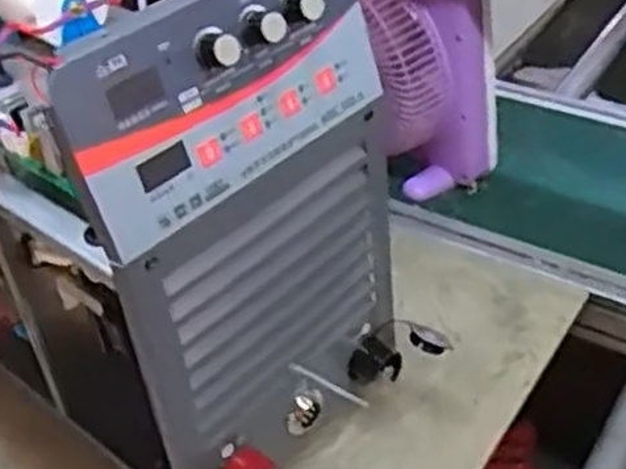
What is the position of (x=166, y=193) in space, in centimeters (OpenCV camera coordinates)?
(-9.4, -2.6, 58.9)

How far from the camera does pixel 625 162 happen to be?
3.986 feet

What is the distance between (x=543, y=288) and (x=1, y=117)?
608mm

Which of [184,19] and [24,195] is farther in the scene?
[24,195]

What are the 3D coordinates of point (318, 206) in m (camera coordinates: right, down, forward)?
(0.005, -0.022, 0.715)

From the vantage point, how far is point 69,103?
0.533m

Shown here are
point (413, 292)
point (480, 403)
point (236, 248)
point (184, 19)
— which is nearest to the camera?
point (184, 19)

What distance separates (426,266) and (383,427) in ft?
0.770

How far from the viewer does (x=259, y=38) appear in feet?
2.020

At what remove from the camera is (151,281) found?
23.69 inches

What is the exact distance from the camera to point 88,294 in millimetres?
792

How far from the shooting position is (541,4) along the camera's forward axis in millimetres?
1472

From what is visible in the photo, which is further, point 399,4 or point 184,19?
point 399,4

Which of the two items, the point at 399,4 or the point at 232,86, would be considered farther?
the point at 399,4

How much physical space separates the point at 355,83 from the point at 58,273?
1.007ft

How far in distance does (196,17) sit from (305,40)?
102mm

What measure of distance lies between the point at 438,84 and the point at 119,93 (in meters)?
0.613

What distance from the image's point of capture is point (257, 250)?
2.207ft

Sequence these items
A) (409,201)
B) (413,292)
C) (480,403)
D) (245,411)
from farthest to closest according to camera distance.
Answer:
(409,201), (413,292), (480,403), (245,411)

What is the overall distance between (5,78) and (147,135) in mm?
282

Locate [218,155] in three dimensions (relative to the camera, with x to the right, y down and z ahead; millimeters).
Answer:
(-63, -53, 611)

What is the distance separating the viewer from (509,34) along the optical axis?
4.867 ft

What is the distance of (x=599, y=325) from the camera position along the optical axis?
1.002 m
